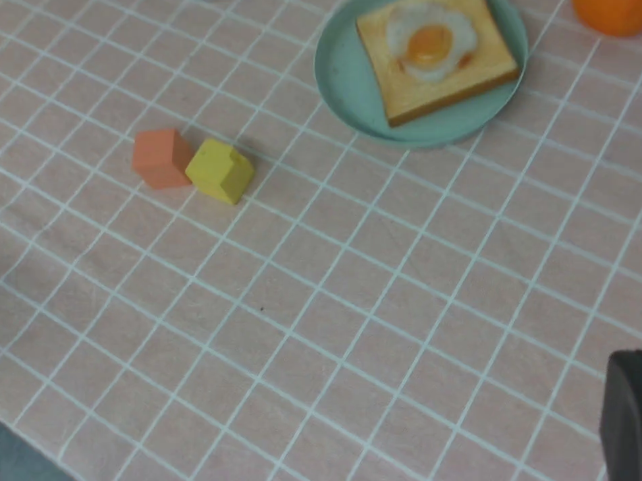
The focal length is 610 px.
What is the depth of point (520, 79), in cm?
53.7
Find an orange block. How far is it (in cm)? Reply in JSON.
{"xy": [162, 149], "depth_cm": 50.5}
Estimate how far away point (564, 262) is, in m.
0.46
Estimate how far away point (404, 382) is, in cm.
44.0
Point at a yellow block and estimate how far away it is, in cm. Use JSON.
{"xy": [219, 171], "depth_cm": 49.1}
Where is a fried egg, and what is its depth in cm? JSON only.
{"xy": [432, 38], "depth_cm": 51.3}
